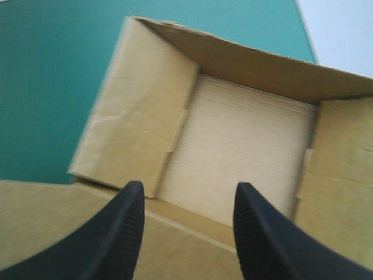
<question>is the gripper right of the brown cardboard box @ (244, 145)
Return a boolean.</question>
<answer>false</answer>
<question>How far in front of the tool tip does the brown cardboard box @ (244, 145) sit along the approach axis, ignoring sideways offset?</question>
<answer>Around 23.5 centimeters to go.</answer>
